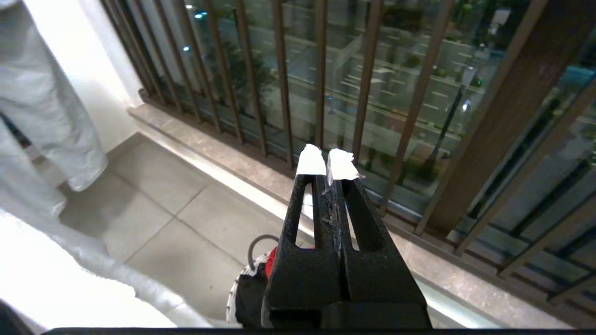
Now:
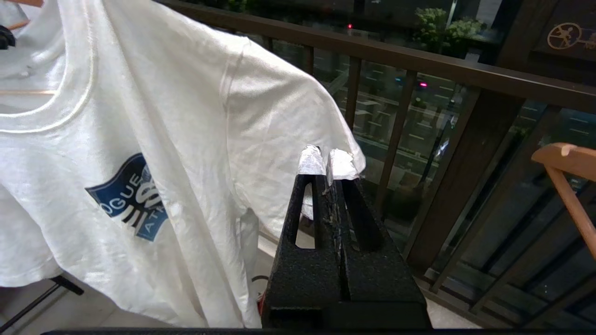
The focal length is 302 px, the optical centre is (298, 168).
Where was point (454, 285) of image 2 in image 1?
[480, 250]
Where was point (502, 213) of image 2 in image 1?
[546, 166]
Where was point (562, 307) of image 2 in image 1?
out of view
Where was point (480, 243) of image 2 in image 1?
[515, 202]
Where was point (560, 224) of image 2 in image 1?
out of view
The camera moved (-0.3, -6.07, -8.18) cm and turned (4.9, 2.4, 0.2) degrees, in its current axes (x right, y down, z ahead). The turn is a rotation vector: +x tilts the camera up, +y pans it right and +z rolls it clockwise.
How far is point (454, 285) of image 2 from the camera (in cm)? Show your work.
In image 1: (480, 250)
Lens distortion: small
With the camera's turn undone = (480, 250) rotated by (-4.9, -2.4, -0.2) degrees = (468, 275)
Disparity in x = 468 - 454 = 14 px
Pixels from centre = 468 - 298 = 170 px
Depth = (focal length * move right - pixels from centre * move ahead) / disparity = (302 * (-0.3) - 170 * (-8.18)) / 14 = (-90.6 - (-1390.6)) / 14 = 1300 / 14 = 92.9 cm
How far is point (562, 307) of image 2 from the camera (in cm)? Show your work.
In image 1: out of view, so can't triangulate
Depth by eye ≈ 74.9 cm
